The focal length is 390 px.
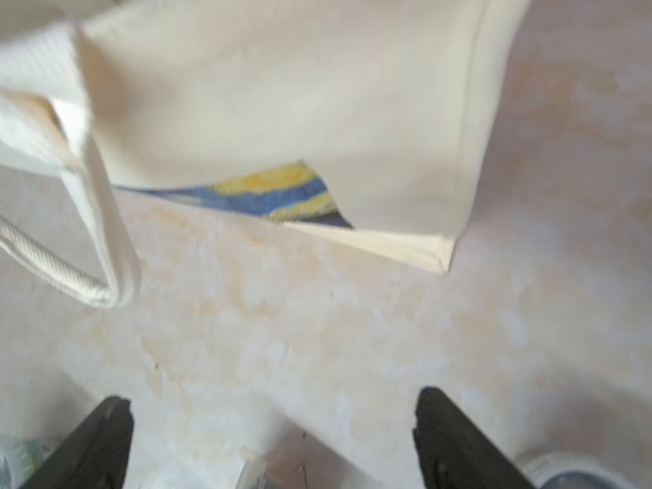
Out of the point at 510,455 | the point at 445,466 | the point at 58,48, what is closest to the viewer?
the point at 58,48

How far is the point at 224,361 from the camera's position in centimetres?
33.8

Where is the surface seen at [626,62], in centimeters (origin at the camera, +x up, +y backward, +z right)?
(14.4, -34.7, 24.9)

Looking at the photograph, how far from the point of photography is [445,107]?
0.391 ft

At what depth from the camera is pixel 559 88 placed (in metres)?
0.35

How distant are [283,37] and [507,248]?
291 mm

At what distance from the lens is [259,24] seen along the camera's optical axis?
2.93 inches

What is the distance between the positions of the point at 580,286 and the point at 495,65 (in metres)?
0.26

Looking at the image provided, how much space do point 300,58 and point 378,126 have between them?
0.139ft

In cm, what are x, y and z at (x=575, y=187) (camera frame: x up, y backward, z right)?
(4.4, -33.0, 19.2)

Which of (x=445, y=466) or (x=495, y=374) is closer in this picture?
(x=445, y=466)

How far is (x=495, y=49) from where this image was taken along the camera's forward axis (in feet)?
0.32

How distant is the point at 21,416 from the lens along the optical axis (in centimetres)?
35.6

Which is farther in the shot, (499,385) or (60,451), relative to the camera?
(499,385)

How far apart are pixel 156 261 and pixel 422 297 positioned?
248 mm

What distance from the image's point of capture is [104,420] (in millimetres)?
82

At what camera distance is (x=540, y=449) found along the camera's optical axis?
0.29 m

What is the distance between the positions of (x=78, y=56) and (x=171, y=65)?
0.061ft

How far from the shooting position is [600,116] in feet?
1.12

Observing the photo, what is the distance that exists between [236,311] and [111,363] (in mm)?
130

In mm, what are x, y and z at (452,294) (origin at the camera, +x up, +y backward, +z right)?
(-34, -324, 95)

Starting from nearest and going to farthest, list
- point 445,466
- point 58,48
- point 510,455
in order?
1. point 58,48
2. point 445,466
3. point 510,455
